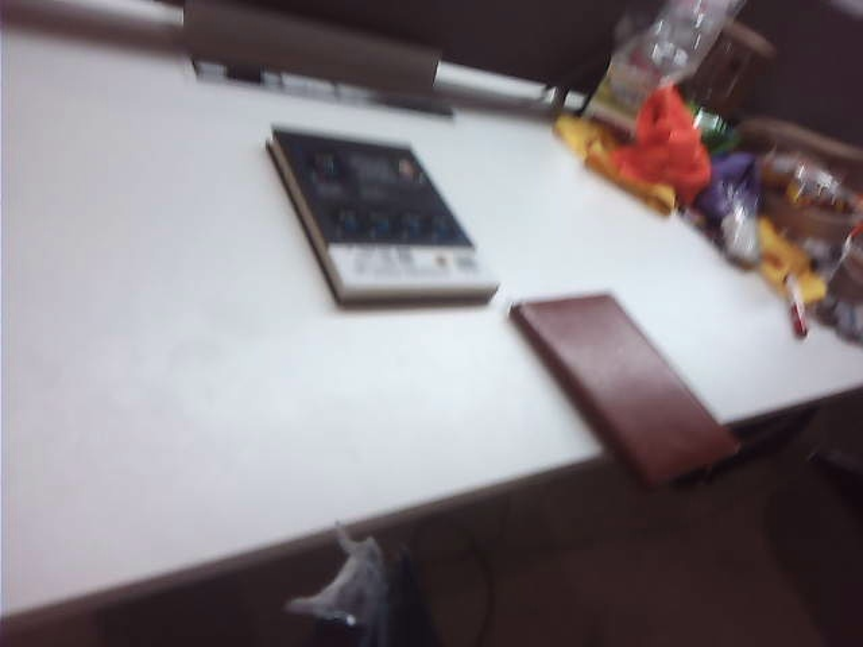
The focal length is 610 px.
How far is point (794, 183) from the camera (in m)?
1.012
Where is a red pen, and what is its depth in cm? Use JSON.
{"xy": [796, 299], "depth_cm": 92.5}
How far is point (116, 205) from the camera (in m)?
0.516
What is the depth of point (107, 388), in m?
0.400
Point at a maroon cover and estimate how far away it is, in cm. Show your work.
Pixel: (627, 391)
Edge pixels: (549, 301), (695, 468)
Size in pixels = sqrt((695 - 549)^2 + (468 - 301)^2) = 222 px
True size: about 21.3 cm
Depth = focal length * true size / size in pixels = 610 * 21.3 / 222 = 58.5 cm
